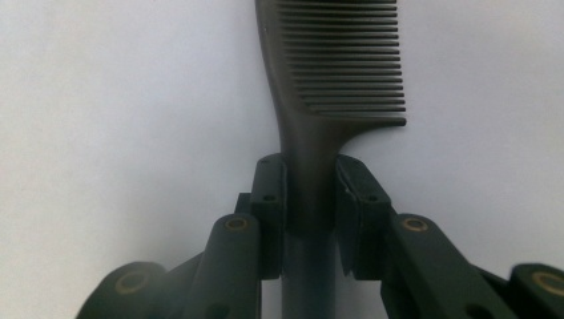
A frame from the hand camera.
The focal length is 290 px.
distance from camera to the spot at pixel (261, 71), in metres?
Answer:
0.110
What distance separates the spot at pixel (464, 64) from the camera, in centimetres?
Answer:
10.3
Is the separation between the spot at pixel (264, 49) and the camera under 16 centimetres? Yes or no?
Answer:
Yes.
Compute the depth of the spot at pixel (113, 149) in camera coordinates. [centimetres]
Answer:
11.7
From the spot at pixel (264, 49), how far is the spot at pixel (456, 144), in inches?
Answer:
3.0
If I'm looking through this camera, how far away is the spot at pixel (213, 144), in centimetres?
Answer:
11.3
